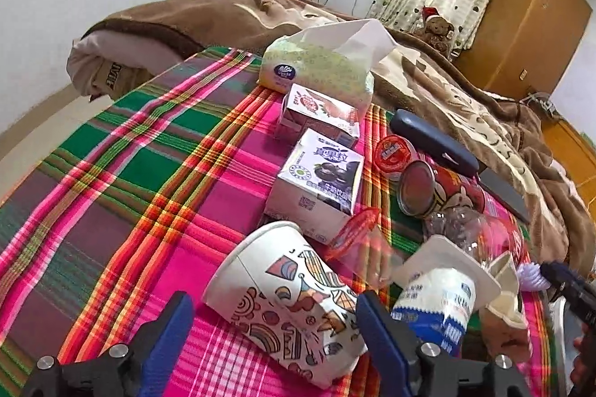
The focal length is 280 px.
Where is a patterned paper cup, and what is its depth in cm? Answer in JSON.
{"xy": [284, 306], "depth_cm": 12.0}
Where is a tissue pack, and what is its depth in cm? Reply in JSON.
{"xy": [320, 64], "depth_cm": 27.5}
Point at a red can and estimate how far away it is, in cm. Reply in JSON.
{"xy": [432, 185], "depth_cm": 19.5}
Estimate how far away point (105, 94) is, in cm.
49.8
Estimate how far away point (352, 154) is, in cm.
19.8
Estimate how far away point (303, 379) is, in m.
0.127
